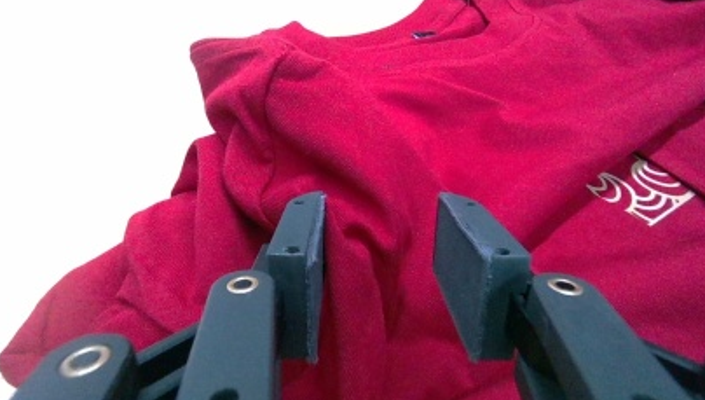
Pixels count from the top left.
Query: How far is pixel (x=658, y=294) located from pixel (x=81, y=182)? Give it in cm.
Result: ~24.7 cm
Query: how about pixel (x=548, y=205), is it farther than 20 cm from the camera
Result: no
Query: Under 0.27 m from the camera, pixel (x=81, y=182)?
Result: yes
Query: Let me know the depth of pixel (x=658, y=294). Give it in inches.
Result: ~5.7 in
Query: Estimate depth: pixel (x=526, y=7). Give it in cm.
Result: ~25.7 cm
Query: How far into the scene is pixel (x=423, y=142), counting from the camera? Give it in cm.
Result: ~17.4 cm
